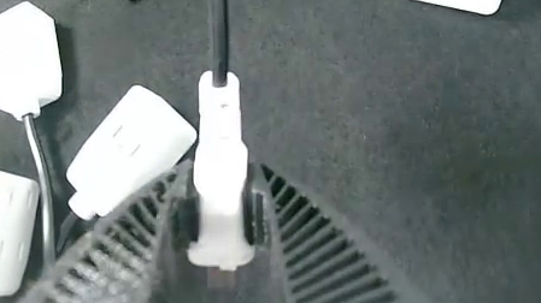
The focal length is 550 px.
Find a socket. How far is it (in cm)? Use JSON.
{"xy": [131, 146], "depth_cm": 20.9}
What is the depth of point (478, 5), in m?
0.19
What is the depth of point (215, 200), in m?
0.12
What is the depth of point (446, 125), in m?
0.19
